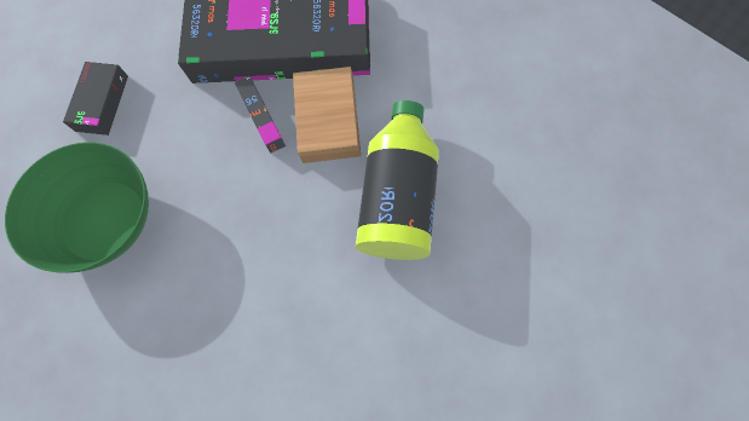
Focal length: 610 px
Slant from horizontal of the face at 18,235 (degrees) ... 75°
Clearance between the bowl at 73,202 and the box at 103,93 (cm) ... 3.8 centimeters
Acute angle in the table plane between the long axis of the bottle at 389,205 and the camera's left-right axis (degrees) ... 83°
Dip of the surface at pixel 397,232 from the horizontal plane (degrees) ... 9°
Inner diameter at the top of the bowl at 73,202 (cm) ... 11.4 centimeters
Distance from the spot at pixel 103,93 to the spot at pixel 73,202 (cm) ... 10.8 centimeters
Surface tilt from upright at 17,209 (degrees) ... 14°
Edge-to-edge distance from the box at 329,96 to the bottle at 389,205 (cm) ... 1.1 centimeters
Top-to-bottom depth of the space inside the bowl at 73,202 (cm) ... 4.7 centimeters
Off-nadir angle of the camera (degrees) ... 18°
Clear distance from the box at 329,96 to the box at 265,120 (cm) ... 1.5 centimeters
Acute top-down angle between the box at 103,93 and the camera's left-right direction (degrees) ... 82°
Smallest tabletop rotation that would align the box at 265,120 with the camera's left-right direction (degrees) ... 63°
